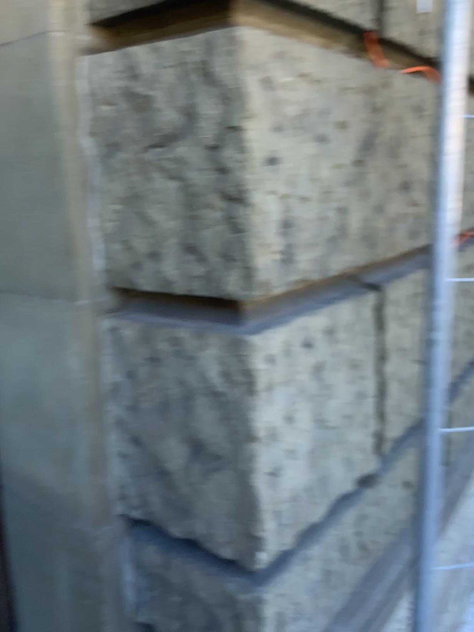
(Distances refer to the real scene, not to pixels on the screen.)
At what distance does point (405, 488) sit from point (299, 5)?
4.36 ft

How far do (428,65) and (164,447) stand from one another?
4.03 ft

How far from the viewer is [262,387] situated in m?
1.12

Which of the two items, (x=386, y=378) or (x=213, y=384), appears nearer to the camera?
(x=213, y=384)

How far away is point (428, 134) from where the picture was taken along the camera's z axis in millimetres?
1673

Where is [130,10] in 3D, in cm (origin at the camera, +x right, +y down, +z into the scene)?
(-20, -56, 113)

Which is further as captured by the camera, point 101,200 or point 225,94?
point 101,200

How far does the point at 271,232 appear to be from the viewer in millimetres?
1064

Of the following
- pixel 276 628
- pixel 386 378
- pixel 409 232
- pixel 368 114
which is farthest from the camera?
pixel 409 232

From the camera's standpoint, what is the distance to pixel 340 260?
1297 millimetres

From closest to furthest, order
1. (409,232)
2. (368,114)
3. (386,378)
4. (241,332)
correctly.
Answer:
(241,332)
(368,114)
(386,378)
(409,232)

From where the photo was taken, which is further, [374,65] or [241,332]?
[374,65]

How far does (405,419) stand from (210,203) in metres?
0.97

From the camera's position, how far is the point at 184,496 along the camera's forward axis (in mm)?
1263

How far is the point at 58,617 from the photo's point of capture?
60.1 inches

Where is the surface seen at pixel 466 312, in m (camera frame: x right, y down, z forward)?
(0.91, -0.01, 2.47)

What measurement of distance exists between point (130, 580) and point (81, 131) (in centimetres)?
99

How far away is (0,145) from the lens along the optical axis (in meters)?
1.29

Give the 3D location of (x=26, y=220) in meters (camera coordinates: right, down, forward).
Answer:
(-0.44, -0.20, 1.30)

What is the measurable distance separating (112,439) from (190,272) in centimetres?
44

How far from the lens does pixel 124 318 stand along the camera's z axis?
4.19 ft

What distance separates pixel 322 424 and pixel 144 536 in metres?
0.48

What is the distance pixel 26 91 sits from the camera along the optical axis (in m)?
1.21
